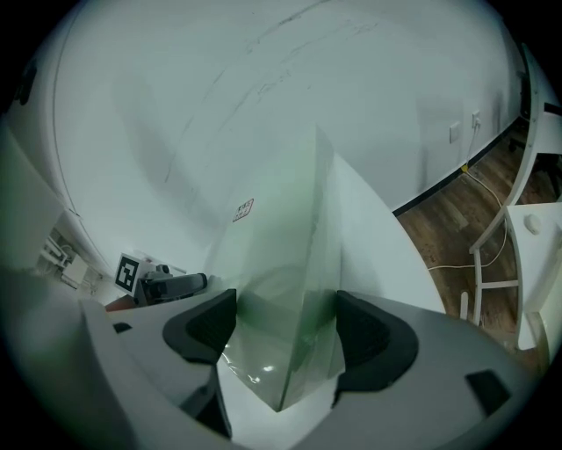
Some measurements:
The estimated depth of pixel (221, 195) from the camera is 57.7 cm.
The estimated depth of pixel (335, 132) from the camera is 39.4 cm.
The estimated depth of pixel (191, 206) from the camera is 60.5 cm.
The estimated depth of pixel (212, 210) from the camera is 63.9 cm.
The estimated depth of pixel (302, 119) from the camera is 36.5 cm.
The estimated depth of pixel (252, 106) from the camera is 32.8 cm.
